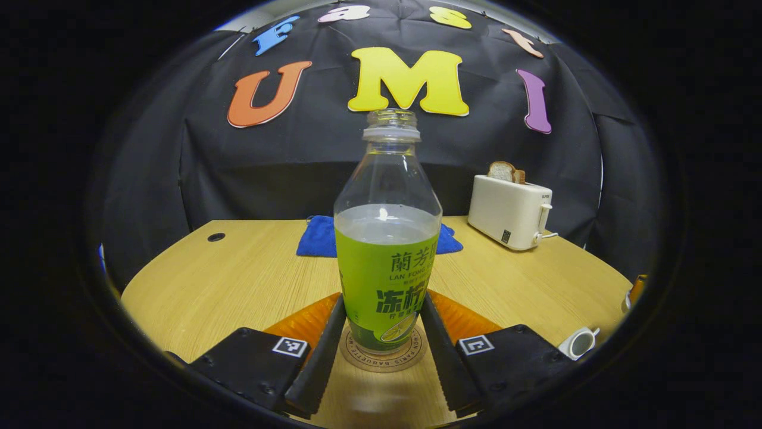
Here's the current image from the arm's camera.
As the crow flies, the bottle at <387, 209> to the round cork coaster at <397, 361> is fifteen centimetres.
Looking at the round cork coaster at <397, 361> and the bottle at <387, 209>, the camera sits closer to the bottle.
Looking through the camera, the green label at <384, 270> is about nine centimetres away.
